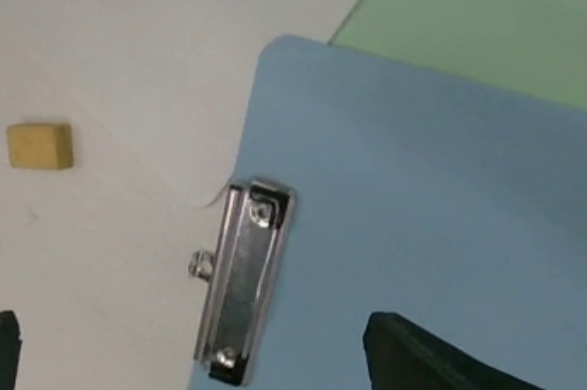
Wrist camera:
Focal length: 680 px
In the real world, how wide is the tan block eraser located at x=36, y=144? 0.022m
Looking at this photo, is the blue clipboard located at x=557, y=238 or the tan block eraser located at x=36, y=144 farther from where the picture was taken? the tan block eraser
